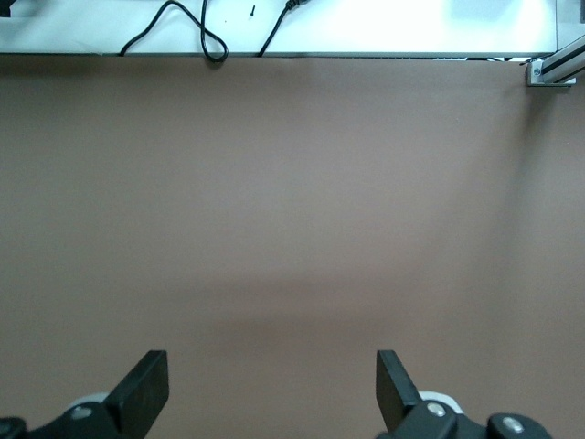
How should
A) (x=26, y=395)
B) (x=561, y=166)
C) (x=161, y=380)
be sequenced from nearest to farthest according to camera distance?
(x=161, y=380) < (x=26, y=395) < (x=561, y=166)

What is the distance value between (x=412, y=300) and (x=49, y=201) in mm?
617

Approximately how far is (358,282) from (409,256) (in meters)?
0.097

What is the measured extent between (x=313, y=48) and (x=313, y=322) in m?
0.456

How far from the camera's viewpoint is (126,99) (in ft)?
1.879

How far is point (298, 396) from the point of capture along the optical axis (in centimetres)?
58.6

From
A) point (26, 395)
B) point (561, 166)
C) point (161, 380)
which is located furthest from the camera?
point (561, 166)

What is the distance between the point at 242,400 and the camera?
58.2 centimetres

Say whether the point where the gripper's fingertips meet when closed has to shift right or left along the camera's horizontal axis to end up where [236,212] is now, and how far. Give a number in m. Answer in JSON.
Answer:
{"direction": "left", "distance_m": 0.086}

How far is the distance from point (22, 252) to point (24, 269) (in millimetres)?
27

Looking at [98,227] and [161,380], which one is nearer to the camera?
[161,380]

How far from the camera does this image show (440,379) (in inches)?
23.50

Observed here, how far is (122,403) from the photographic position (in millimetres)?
114

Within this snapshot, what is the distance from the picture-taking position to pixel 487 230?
0.601 meters

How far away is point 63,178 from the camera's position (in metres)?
0.568

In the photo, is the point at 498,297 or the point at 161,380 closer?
the point at 161,380

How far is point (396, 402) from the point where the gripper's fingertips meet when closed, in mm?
64

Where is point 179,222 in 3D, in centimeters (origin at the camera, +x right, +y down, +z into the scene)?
(-18.9, -0.1, 57.7)

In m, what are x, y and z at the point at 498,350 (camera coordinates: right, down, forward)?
(0.348, 0.218, 0.602)

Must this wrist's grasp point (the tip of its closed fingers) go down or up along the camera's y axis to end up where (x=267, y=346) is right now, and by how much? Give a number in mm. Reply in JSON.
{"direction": "down", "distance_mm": 140}

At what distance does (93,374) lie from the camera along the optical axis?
57.1 cm

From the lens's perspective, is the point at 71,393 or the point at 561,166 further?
the point at 561,166

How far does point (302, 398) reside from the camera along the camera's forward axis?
586 mm

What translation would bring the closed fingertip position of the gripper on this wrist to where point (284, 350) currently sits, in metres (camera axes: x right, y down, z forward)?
(-0.007, 0.148, 0.420)

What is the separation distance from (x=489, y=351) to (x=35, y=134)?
83.5cm

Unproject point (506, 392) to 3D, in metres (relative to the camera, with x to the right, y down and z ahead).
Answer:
(0.363, 0.291, 0.602)

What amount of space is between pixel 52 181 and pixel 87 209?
0.072 m
